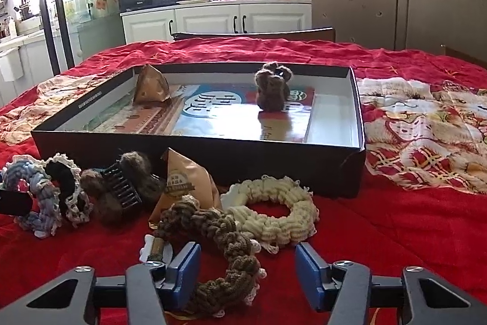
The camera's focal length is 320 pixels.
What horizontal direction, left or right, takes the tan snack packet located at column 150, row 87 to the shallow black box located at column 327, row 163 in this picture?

right

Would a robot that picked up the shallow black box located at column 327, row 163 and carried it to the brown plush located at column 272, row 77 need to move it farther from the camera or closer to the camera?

farther

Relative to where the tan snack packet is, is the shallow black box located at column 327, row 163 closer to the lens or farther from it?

closer

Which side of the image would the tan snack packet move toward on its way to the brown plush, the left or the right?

right

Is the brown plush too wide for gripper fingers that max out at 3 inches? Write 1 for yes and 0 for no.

0

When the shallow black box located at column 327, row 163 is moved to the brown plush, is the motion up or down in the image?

up

